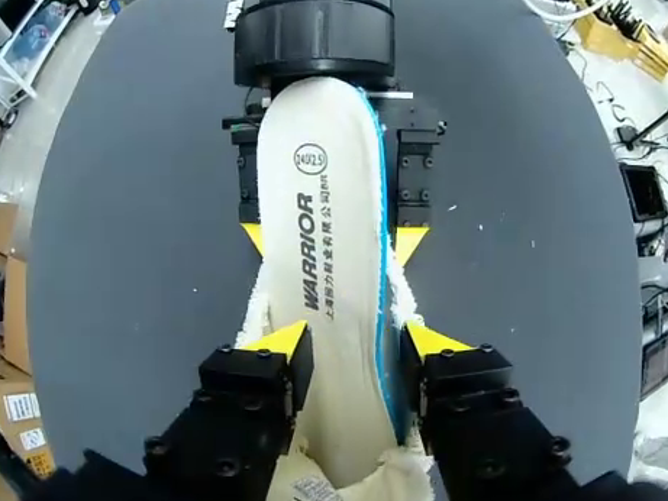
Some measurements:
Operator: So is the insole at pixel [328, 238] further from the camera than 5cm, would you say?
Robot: yep
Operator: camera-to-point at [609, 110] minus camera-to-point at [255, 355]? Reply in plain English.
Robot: The camera's distance to the point at [609, 110] is greater than its distance to the point at [255, 355] by 94.4cm.
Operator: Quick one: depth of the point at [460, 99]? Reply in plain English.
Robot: In camera coordinates, the point at [460, 99] has a depth of 23.1cm.
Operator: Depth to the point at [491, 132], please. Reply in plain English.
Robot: The camera depth at the point at [491, 132] is 22.3cm.
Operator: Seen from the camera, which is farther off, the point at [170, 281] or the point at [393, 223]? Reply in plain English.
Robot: Of the point at [170, 281] and the point at [393, 223], the camera is farther from the point at [170, 281].
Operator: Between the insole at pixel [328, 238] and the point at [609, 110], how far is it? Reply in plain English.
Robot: The distance of the point at [609, 110] from the insole at pixel [328, 238] is about 190.2cm.
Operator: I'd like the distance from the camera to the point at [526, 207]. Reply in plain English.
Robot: The camera depth at the point at [526, 207] is 21.0cm.
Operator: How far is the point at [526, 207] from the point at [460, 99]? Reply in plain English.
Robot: The actual distance between the point at [526, 207] and the point at [460, 99] is close to 11.3cm.
